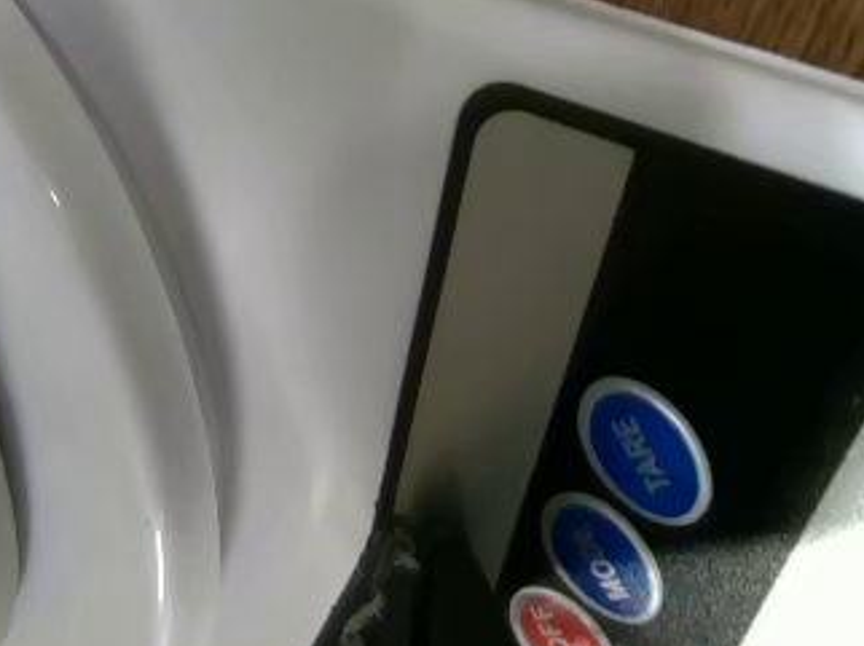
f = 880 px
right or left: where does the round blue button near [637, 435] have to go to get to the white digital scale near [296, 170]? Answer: Left
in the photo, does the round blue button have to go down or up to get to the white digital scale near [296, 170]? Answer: Up
